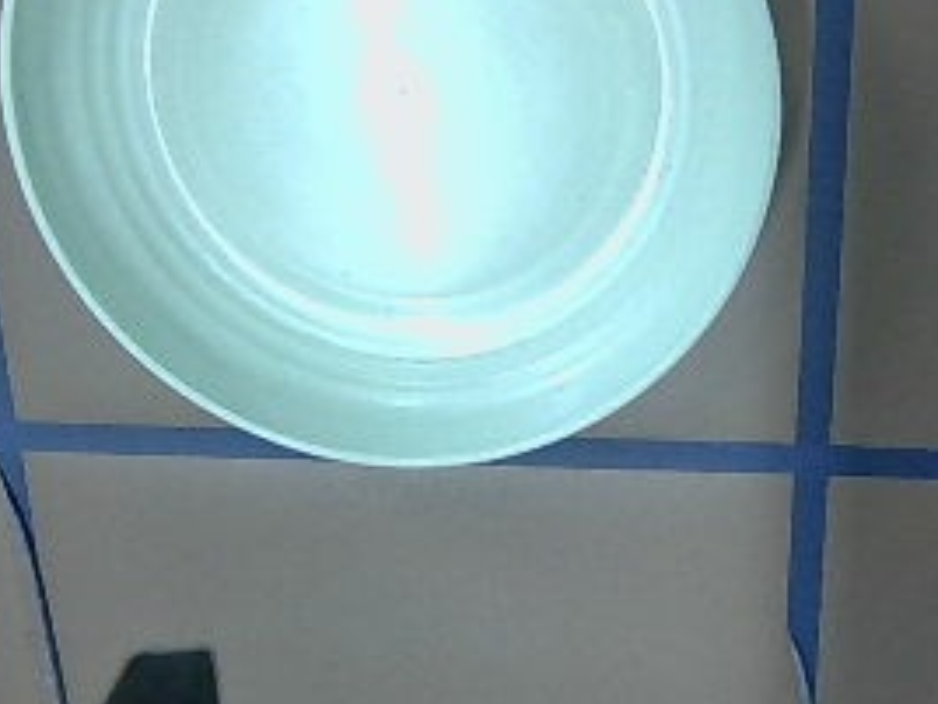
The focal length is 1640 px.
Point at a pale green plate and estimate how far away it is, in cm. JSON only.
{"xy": [390, 82], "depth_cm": 42.3}
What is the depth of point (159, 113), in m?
0.430
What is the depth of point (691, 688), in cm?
49.6
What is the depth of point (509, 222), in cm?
43.4
